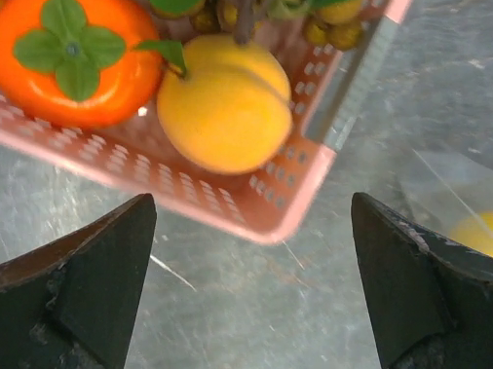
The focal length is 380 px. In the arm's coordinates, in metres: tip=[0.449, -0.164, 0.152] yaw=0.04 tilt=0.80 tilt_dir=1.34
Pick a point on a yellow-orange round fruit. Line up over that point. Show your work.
Yellow-orange round fruit: at (224, 104)
Going straight down, the gripper lands at: (220, 172)
Error right in the picture ≈ 0.001 m
Error up in the picture ≈ 0.038 m
Picture right, in the arm's axes = (cos(yaw), sin(yaw)) = (cos(0.04), sin(0.04)) = (0.999, 0.040)
Picture up, in the arm's axes = (-sin(yaw), cos(yaw)) = (-0.040, 0.999)
Move = error right · picture right + error up · picture up = 0.001 · (0.999, 0.040) + 0.038 · (-0.040, 0.999) = (-0.001, 0.038) m
Target = tip + move = (0.449, -0.164) + (-0.001, 0.038) = (0.448, -0.126) m
Distance to move = √((-0.001)² + 0.038²) = 0.038 m
Already lined up (within 0.02 m)? 0.038 ≥ 0.02, so no
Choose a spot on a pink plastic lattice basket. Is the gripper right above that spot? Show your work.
Pink plastic lattice basket: at (86, 148)
Going straight down, the gripper lands at: (220, 172)
Error right in the picture ≈ -0.071 m
Error up in the picture ≈ 0.016 m
Picture right, in the arm's axes = (cos(yaw), sin(yaw)) = (cos(0.04), sin(0.04)) = (0.999, 0.040)
Picture up, in the arm's axes = (-sin(yaw), cos(yaw)) = (-0.040, 0.999)
Move = error right · picture right + error up · picture up = -0.071 · (0.999, 0.040) + 0.016 · (-0.040, 0.999) = (-0.072, 0.013) m
Target = tip + move = (0.449, -0.164) + (-0.072, 0.013) = (0.377, -0.151) m
Distance to move = √((-0.072)² + 0.013²) = 0.073 m
Lined up (within 0.02 m)? 0.073 ≥ 0.02, so no
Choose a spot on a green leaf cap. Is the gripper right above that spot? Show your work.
Green leaf cap: at (71, 51)
Going straight down, the gripper lands at: (220, 172)
Error right in the picture ≈ -0.073 m
Error up in the picture ≈ 0.066 m
Picture right, in the arm's axes = (cos(yaw), sin(yaw)) = (cos(0.04), sin(0.04)) = (0.999, 0.040)
Picture up, in the arm's axes = (-sin(yaw), cos(yaw)) = (-0.040, 0.999)
Move = error right · picture right + error up · picture up = -0.073 · (0.999, 0.040) + 0.066 · (-0.040, 0.999) = (-0.076, 0.063) m
Target = tip + move = (0.449, -0.164) + (-0.076, 0.063) = (0.373, -0.101) m
Distance to move = √((-0.076)² + 0.063²) = 0.099 m
Lined up (within 0.02 m)? 0.099 ≥ 0.02, so no
